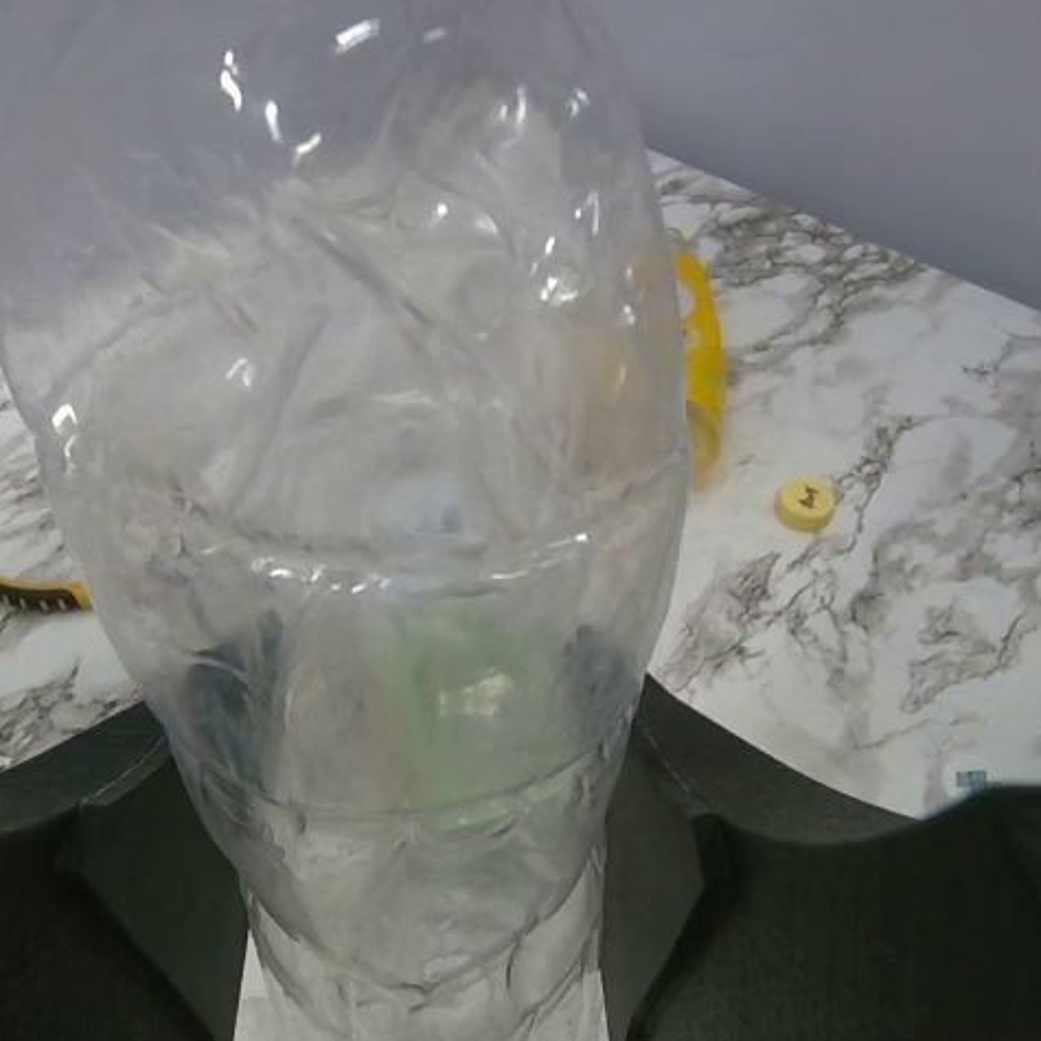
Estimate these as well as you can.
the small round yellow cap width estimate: 3 cm
